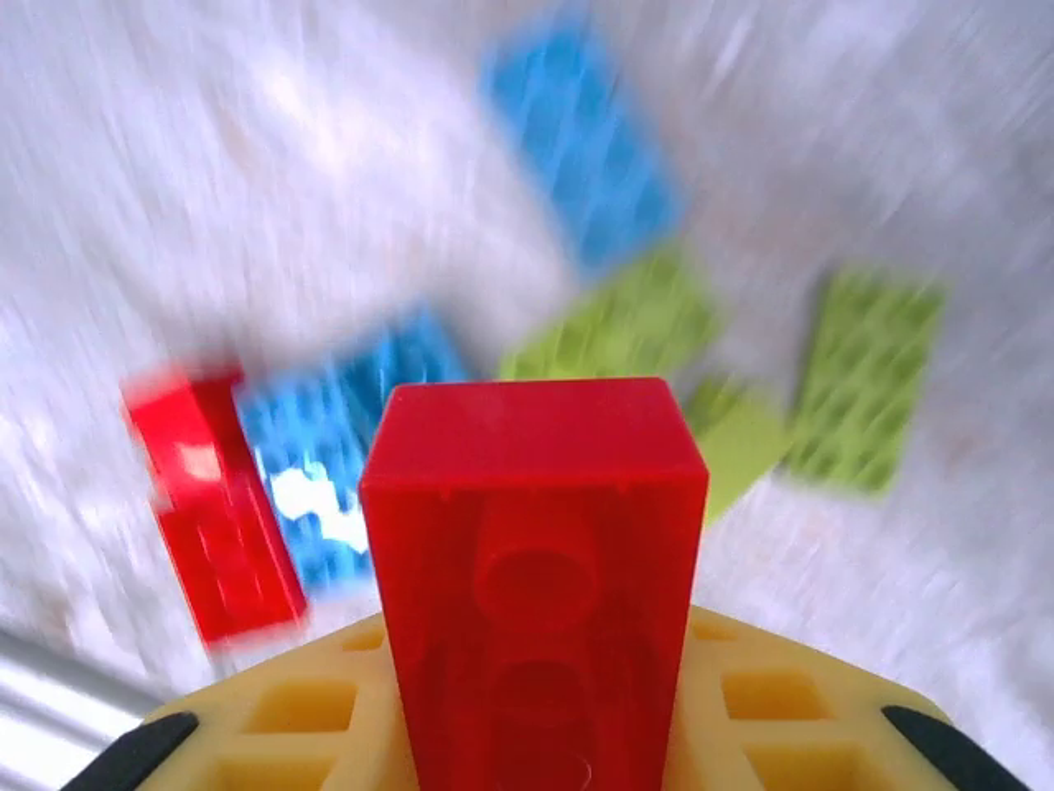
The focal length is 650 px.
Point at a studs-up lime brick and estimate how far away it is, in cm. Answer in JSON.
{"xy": [880, 320], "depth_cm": 18.3}
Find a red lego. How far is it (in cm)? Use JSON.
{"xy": [532, 506], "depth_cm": 5.4}
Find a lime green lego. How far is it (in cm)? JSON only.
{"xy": [741, 432], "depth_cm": 16.7}
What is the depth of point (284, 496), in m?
0.187
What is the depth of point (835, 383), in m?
0.186
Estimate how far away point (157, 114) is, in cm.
19.4
